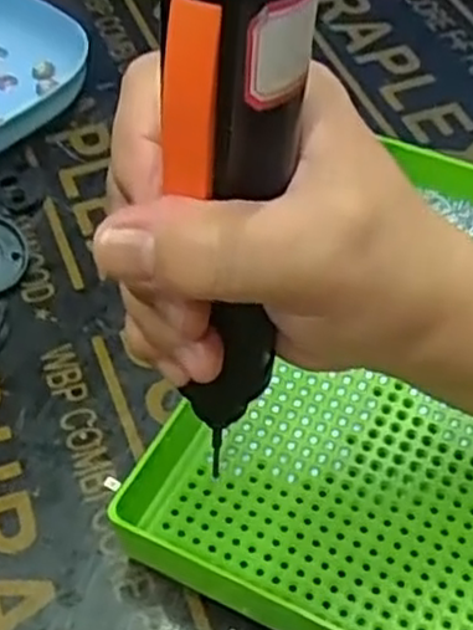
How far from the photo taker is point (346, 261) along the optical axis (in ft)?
0.717

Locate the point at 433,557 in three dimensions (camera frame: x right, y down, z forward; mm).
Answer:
(77, 94, 322)

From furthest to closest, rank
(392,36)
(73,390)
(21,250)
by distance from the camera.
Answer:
(392,36), (21,250), (73,390)

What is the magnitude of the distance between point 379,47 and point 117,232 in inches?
15.84

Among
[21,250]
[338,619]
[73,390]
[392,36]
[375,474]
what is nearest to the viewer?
[338,619]

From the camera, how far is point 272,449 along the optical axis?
35.2 centimetres

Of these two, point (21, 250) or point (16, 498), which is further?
point (21, 250)

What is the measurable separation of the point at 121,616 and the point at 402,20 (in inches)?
16.91

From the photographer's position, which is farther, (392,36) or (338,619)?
(392,36)

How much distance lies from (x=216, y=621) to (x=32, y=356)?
16.0cm

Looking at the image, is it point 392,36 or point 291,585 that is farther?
point 392,36

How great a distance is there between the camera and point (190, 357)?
247 mm

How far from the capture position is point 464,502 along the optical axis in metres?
0.337

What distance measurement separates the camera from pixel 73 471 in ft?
1.178

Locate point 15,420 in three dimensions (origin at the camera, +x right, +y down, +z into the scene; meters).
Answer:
(-0.100, 0.048, 0.377)

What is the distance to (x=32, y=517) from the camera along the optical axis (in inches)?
13.54

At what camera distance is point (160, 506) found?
33.7 cm

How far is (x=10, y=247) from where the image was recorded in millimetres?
435

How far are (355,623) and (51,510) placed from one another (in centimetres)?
13.4

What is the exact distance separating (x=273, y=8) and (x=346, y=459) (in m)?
0.208

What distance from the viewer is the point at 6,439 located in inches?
14.59

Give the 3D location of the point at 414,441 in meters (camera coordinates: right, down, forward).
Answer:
(0.074, 0.053, 0.354)

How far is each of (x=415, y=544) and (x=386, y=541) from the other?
11 millimetres
